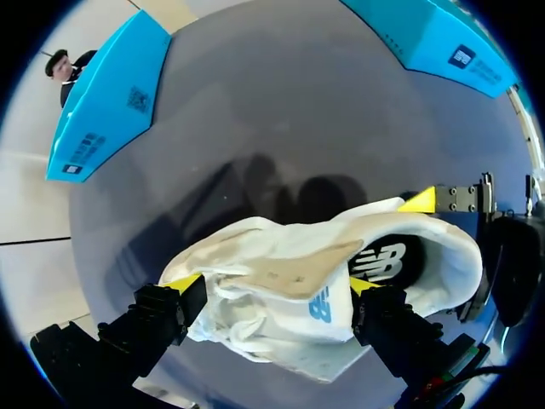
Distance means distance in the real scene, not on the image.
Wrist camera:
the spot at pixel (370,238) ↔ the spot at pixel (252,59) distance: 266mm
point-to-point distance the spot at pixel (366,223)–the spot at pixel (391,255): 65mm
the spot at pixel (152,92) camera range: 218mm
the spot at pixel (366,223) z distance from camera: 94mm
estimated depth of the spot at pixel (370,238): 85mm
